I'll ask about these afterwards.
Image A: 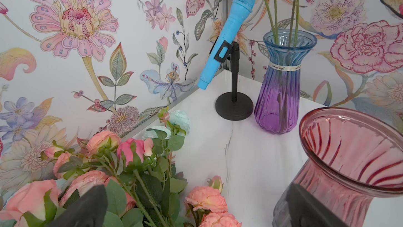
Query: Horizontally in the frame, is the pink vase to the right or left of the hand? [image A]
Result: Right
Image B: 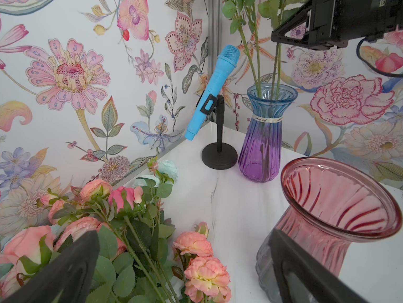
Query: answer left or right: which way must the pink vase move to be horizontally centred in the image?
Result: Left
